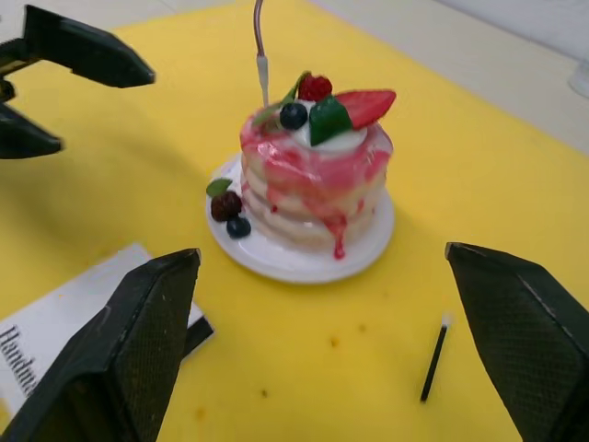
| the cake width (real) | 78 mm |
